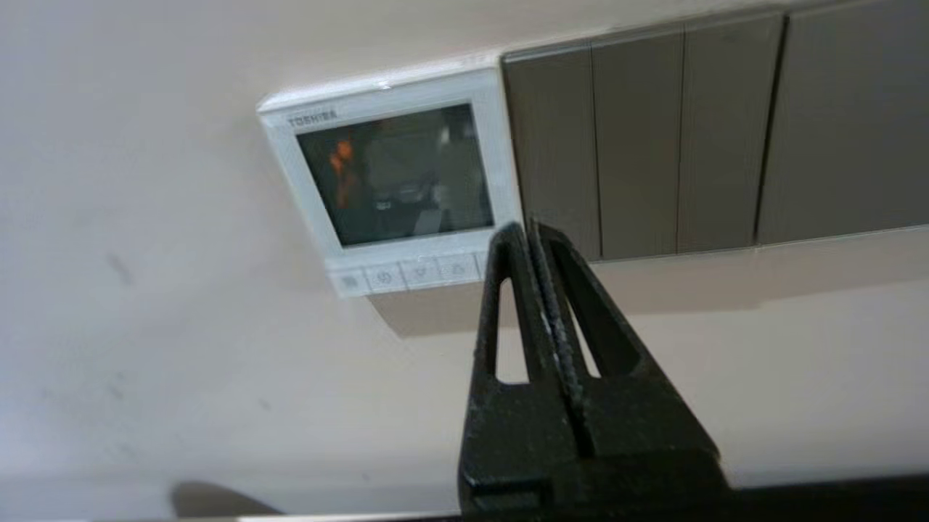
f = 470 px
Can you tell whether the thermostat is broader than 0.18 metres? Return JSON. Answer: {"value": false}
